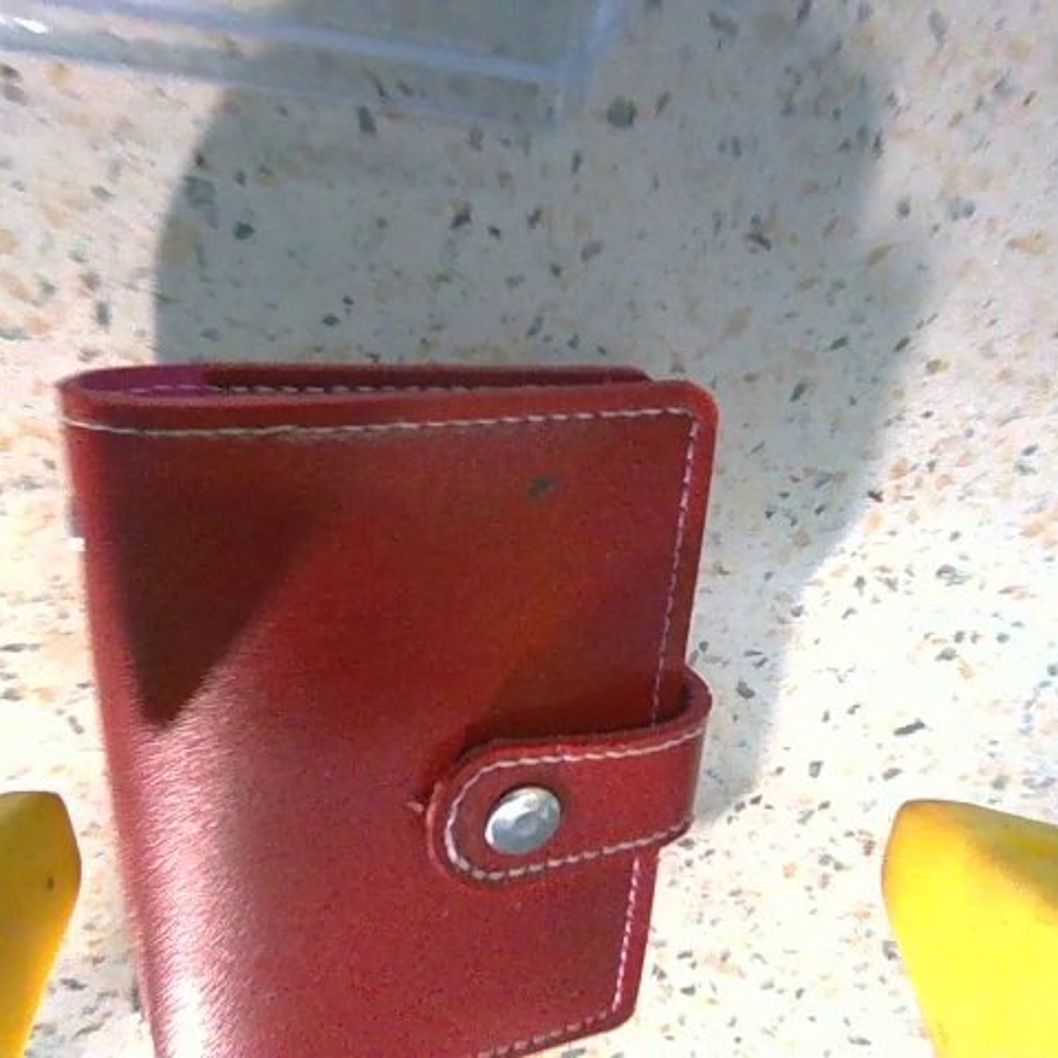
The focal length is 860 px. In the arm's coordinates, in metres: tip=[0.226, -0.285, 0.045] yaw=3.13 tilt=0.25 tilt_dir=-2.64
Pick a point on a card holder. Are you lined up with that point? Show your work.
Card holder: at (389, 594)
Spot straight below the gripper: (458, 785)
Offset right in the image ~ -0.007 m
Offset up in the image ~ 0.025 m
Image right, in the arm's axes = (cos(yaw), sin(yaw)) = (cos(3.13), sin(3.13)) = (-1.000, 0.012)
Image up, in the arm's axes = (-sin(yaw), cos(yaw)) = (-0.012, -1.000)
Move = offset right * image right + offset up * image up = -0.007 * (-1.000, 0.012) + 0.025 * (-0.012, -1.000) = (0.007, -0.025) m
New position = tip + move = (0.226, -0.285) + (0.007, -0.025) = (0.233, -0.310) m
Length of the move = sqrt(0.007**2 + (-0.025)**2) = 0.026 m
Lined up (within 0.02 m)? 0.026 >= 0.02, so no
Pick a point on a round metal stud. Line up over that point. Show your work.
Round metal stud: at (525, 816)
Spot straight below the gripper: (458, 785)
Offset right in the image ~ 0.008 m
Offset up in the image ~ -0.005 m
Image right, in the arm's axes = (cos(yaw), sin(yaw)) = (cos(3.13), sin(3.13)) = (-1.000, 0.012)
Image up, in the arm's axes = (-sin(yaw), cos(yaw)) = (-0.012, -1.000)
Move = offset right * image right + offset up * image up = 0.008 * (-1.000, 0.012) + (-0.005) * (-0.012, -1.000) = (-0.008, 0.005) m
New position = tip + move = (0.226, -0.285) + (-0.008, 0.005) = (0.218, -0.280) m
Length of the move = sqrt((-0.008)**2 + 0.005**2) = 0.009 m
Lined up before the move (within 0.02 m)? 0.009 < 0.02, so yes
